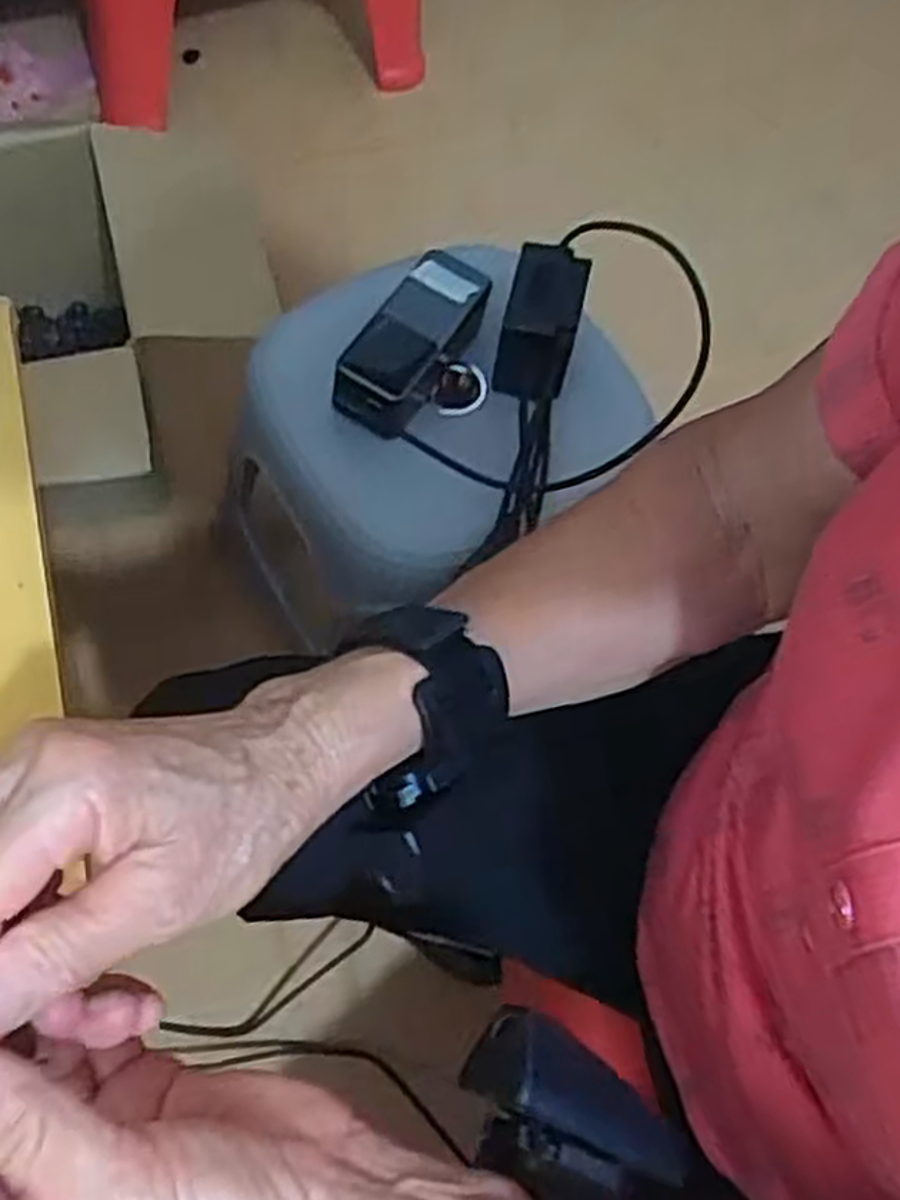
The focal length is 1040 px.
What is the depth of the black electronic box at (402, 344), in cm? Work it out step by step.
Endpoints: (468, 263), (353, 421)
Real size ≈ 13.6 cm
Size in pixels = √((468 - 353)² + (421 - 263)²) = 195 px
Distance from the camera = focal length · real size / size in pixels = 1040 · 13.6 / 195 = 72.5 cm
